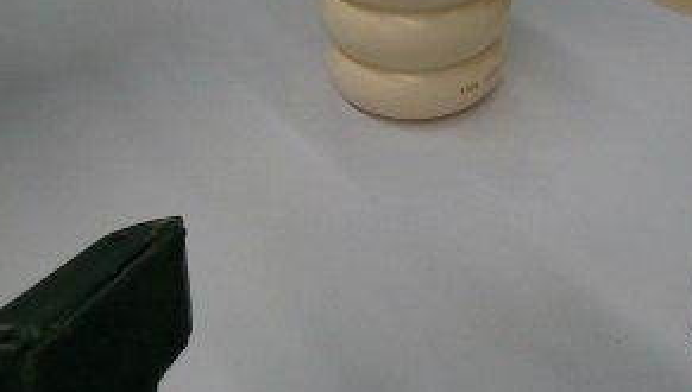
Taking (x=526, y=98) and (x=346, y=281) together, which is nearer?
(x=346, y=281)

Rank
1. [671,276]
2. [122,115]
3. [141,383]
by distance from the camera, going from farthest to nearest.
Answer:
1. [122,115]
2. [671,276]
3. [141,383]

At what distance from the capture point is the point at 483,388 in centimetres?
18.0

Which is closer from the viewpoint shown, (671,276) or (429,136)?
(671,276)

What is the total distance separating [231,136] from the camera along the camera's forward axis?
291 millimetres

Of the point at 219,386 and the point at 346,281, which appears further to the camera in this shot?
the point at 346,281

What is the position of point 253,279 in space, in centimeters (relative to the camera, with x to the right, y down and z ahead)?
(-3.9, 3.6, 22.5)

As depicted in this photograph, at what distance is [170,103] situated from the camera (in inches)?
12.54

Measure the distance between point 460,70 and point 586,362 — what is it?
0.491ft

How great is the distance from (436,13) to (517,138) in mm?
79

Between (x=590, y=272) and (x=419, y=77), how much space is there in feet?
0.41

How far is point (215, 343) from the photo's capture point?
207mm

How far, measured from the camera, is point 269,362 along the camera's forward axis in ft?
0.65

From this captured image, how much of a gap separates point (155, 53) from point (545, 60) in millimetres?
257

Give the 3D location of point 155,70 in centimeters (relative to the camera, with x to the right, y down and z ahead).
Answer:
(-12.3, -8.2, 34.6)

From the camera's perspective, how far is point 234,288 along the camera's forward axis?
0.22 m

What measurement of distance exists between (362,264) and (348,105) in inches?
4.37

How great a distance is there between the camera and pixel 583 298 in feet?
0.65

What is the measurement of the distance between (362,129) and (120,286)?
8.63 inches

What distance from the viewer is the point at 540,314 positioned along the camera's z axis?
196mm

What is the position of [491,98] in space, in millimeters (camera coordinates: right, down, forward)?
(83, -56, 290)

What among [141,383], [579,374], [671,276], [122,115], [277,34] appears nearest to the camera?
[141,383]

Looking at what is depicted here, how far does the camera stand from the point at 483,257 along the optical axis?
0.22 meters
